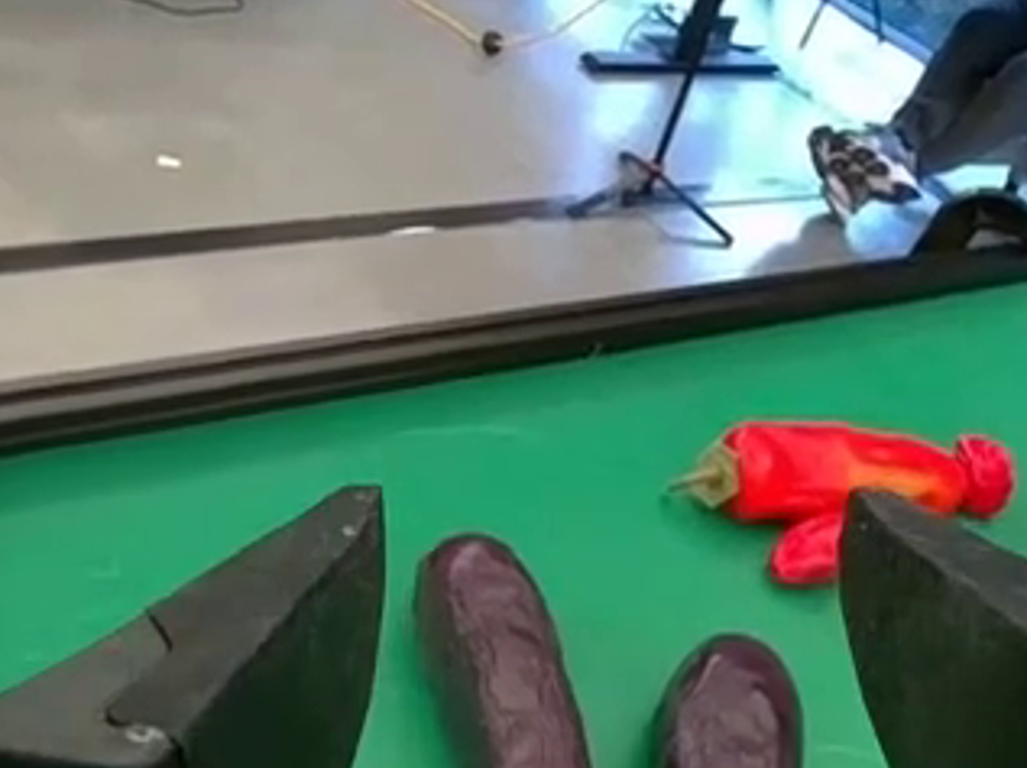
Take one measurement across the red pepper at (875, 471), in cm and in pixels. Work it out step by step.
Real span ~ 13.1 cm
Edge pixels: (694, 471), (1012, 471)
Span in the image = 1012 - 694 = 318 px
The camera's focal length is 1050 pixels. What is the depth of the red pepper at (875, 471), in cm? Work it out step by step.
Distance from the camera = focal length * real span / span in the image = 1050 * 13.1 / 318 = 43.3 cm
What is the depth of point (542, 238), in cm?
200.8
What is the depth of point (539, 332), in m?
0.456
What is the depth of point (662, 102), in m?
2.609
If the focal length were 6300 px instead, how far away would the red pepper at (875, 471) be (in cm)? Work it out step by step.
Distance from the camera = focal length * real span / span in the image = 6300 * 13.1 / 318 = 259.5 cm
